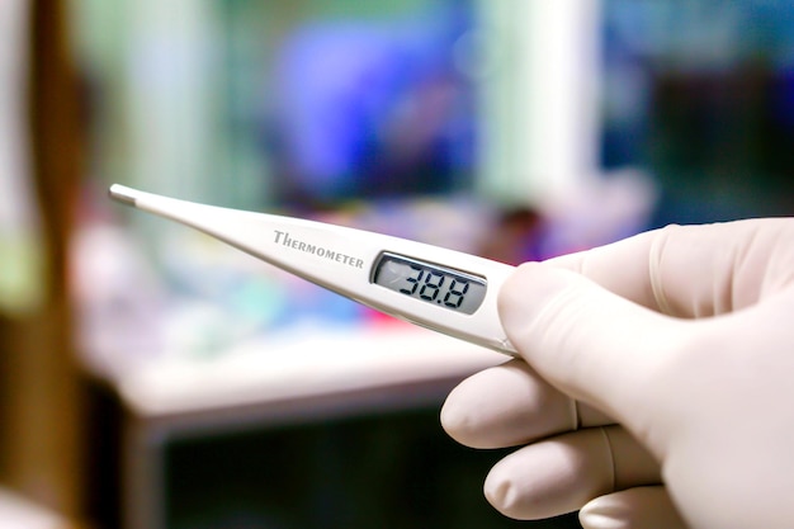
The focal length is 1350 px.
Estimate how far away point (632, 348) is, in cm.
25.3
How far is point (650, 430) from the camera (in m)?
0.251
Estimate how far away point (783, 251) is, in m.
0.268
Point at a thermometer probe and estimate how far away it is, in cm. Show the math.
Pixel: (358, 264)
Opposite edges: (110, 188), (495, 310)
Apparent span = sqrt((495 - 110)^2 + (310 - 188)^2) = 404 px
Physical span ≈ 8.6 cm
Distance = focal length * physical span / apparent span = 1350 * 8.6 / 404 = 28.7 cm
